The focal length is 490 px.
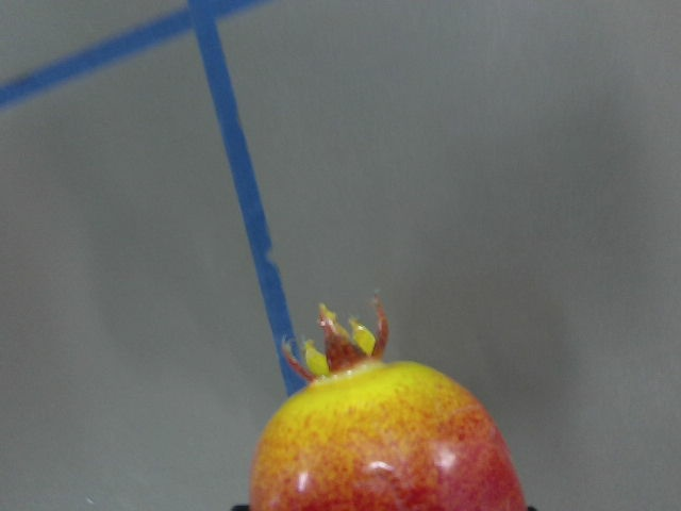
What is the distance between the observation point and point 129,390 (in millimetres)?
229

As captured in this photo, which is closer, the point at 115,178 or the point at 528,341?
the point at 528,341

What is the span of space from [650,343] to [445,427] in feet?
0.316

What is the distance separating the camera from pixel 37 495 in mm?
244

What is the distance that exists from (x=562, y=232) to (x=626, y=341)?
47 millimetres

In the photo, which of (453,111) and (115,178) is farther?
(115,178)

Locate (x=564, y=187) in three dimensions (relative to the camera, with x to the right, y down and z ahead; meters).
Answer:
(0.084, -0.025, 0.184)

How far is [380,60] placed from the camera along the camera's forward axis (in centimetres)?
19.4

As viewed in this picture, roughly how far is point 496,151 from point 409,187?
0.117 feet

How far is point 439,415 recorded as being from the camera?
142 mm

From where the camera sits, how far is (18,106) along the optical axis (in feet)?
0.755

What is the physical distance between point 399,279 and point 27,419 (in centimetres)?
19.8

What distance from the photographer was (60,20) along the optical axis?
0.222 m

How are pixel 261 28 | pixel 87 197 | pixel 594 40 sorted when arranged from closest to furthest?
pixel 594 40 < pixel 261 28 < pixel 87 197

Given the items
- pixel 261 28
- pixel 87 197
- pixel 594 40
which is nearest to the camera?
pixel 594 40

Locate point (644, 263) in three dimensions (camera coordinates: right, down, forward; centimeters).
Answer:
(11.2, 0.4, 18.0)

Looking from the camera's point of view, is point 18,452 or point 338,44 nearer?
point 338,44

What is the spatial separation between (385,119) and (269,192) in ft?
0.186

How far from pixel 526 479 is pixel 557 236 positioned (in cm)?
9.7

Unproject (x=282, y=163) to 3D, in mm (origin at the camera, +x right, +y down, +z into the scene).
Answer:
(-24, -38, 206)

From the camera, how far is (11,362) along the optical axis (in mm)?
242

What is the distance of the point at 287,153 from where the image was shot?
0.205 m

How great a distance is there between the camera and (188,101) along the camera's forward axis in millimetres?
212
